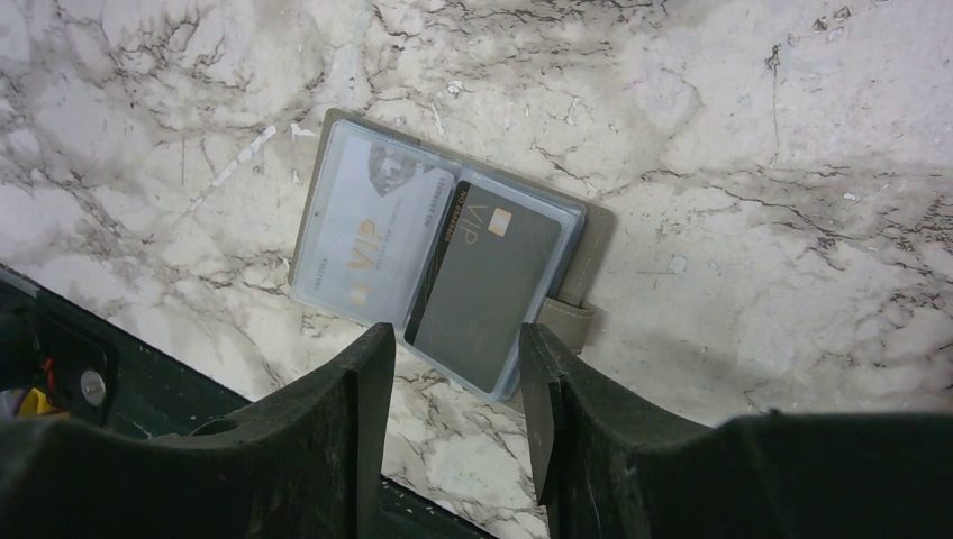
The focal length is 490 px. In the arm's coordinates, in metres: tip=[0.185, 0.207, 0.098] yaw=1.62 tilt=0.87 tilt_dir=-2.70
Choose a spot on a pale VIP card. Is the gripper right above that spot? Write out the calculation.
Pale VIP card: at (391, 190)
Where the gripper would land: (528, 301)
Gap right in the picture ≈ -0.069 m
Gap up in the picture ≈ 0.050 m
Picture right, in the arm's axes = (cos(yaw), sin(yaw)) = (cos(1.62), sin(1.62)) = (-0.049, 0.999)
Picture up, in the arm's axes = (-sin(yaw), cos(yaw)) = (-0.999, -0.049)
Move = gap right × picture right + gap up × picture up = -0.069 × (-0.049, 0.999) + 0.050 × (-0.999, -0.049) = (-0.047, -0.071) m
New position = tip + move = (0.185, 0.207) + (-0.047, -0.071) = (0.138, 0.136) m
Distance to move = √((-0.047)² + (-0.071)²) = 0.085 m
Lined up (within 0.02 m)? 0.085 ≥ 0.02, so no
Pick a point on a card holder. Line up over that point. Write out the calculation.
Card holder: at (564, 313)
Where the gripper would land: (528, 301)
Gap right in the picture ≈ 0.015 m
Gap up in the picture ≈ -0.005 m
Picture right, in the arm's axes = (cos(yaw), sin(yaw)) = (cos(1.62), sin(1.62)) = (-0.049, 0.999)
Picture up, in the arm's axes = (-sin(yaw), cos(yaw)) = (-0.999, -0.049)
Move = gap right × picture right + gap up × picture up = 0.015 × (-0.049, 0.999) + (-0.005) × (-0.999, -0.049) = (0.004, 0.015) m
New position = tip + move = (0.185, 0.207) + (0.004, 0.015) = (0.189, 0.222) m
Distance to move = √(0.004² + 0.015²) = 0.016 m
Already lined up (within 0.02 m)? 0.016 < 0.02, so yes
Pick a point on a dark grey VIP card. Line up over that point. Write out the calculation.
Dark grey VIP card: at (505, 236)
Where the gripper would land: (528, 301)
Gap right in the picture ≈ -0.012 m
Gap up in the picture ≈ 0.028 m
Picture right, in the arm's axes = (cos(yaw), sin(yaw)) = (cos(1.62), sin(1.62)) = (-0.049, 0.999)
Picture up, in the arm's axes = (-sin(yaw), cos(yaw)) = (-0.999, -0.049)
Move = gap right × picture right + gap up × picture up = -0.012 × (-0.049, 0.999) + 0.028 × (-0.999, -0.049) = (-0.027, -0.013) m
New position = tip + move = (0.185, 0.207) + (-0.027, -0.013) = (0.158, 0.194) m
Distance to move = √((-0.027)² + (-0.013)²) = 0.030 m
Already lined up (within 0.02 m)? 0.030 ≥ 0.02, so no
